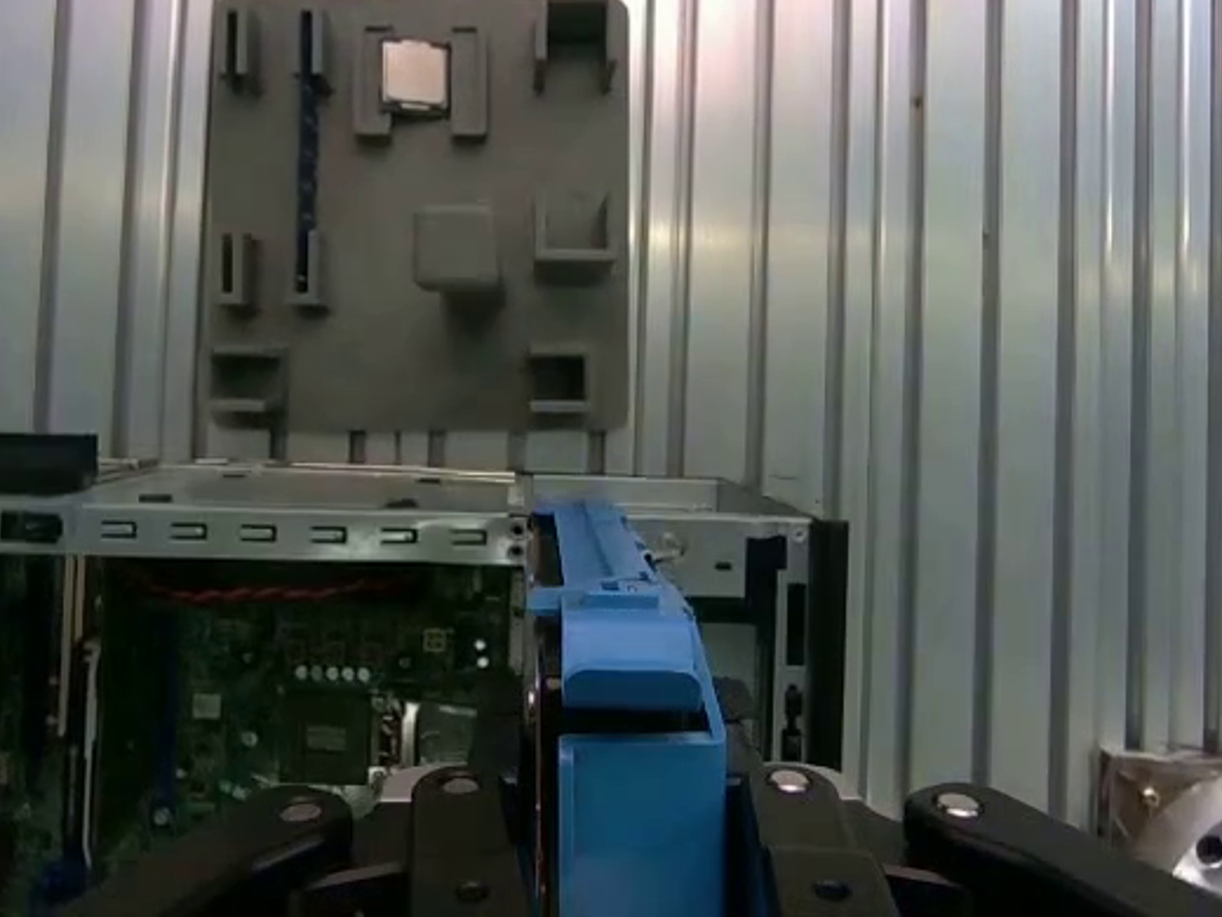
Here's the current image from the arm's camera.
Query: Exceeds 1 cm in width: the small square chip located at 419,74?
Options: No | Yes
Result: Yes
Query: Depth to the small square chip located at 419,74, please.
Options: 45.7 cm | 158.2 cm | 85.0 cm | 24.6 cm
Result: 45.7 cm
